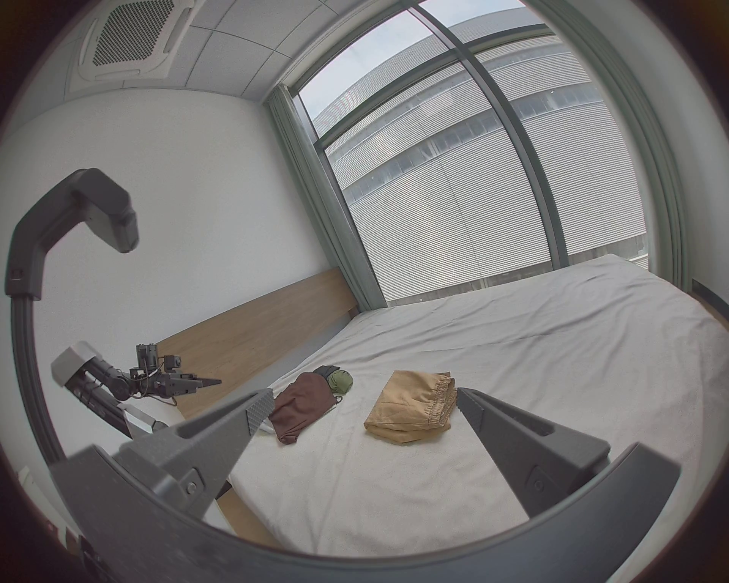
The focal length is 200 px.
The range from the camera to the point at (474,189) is 1.14 m.
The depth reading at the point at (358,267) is 1.64 m.
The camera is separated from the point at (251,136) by 1.35 m.
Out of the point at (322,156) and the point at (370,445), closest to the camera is the point at (370,445).
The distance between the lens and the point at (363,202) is 1.61 m.
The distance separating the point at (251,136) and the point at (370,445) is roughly 2.29 m.
